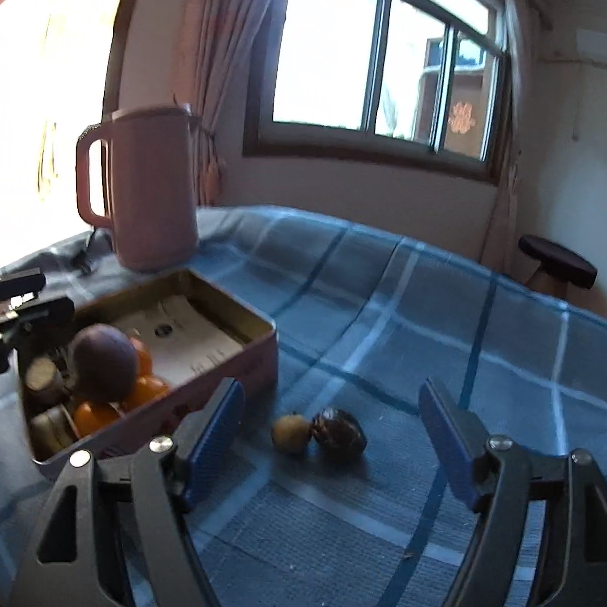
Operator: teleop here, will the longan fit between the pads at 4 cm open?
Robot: Yes
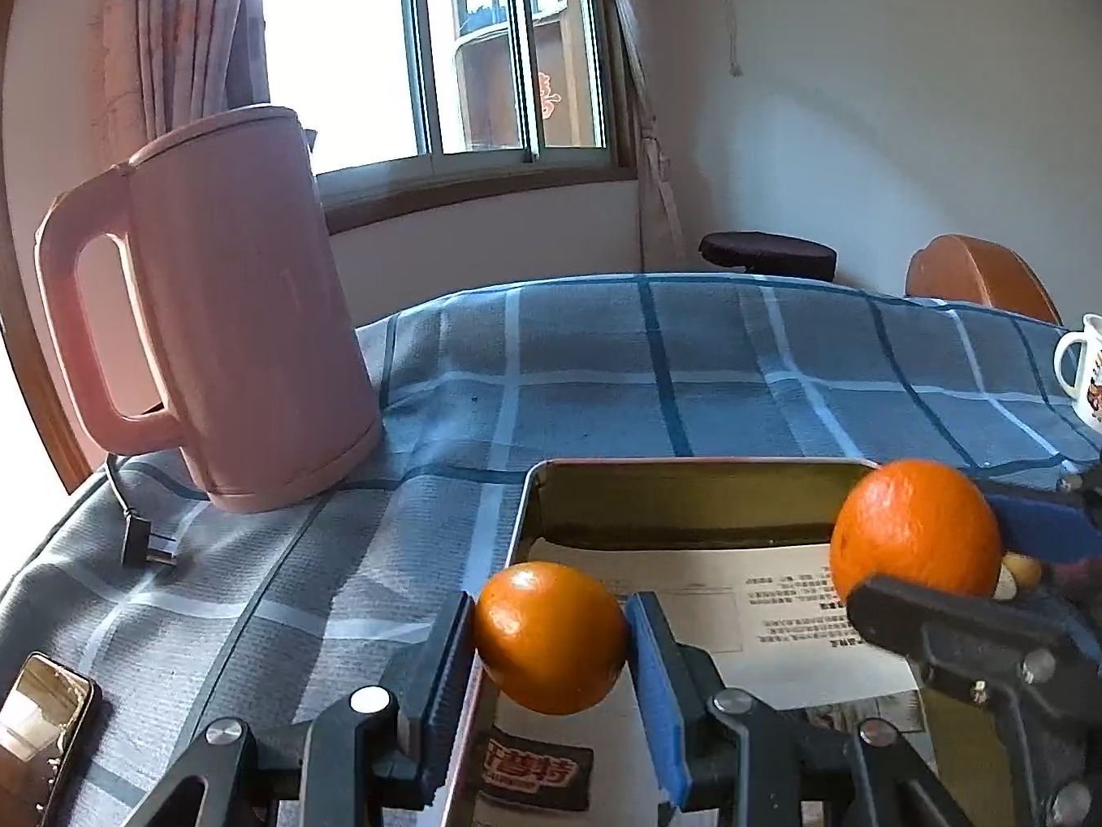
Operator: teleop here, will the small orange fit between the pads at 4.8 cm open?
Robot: Yes
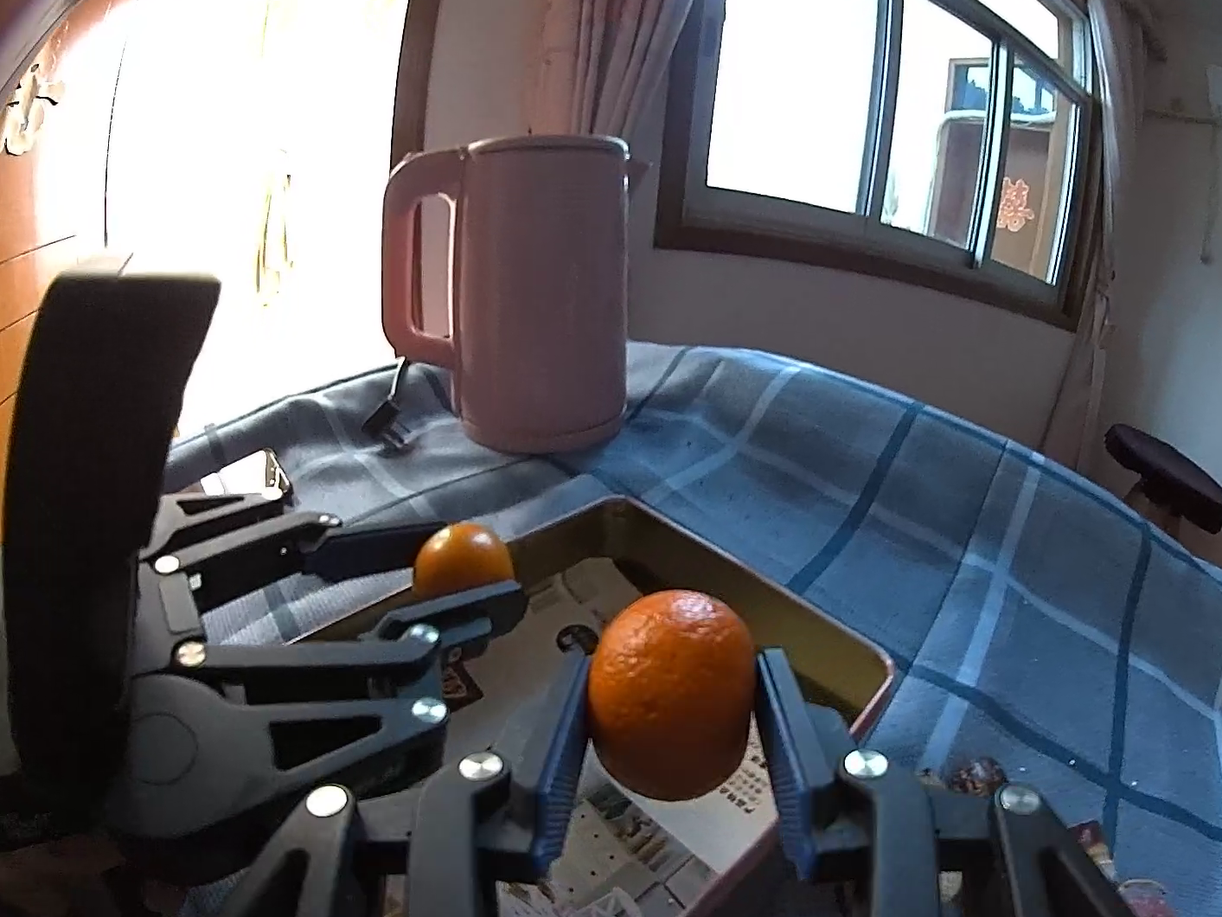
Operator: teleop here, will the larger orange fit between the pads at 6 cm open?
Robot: Yes
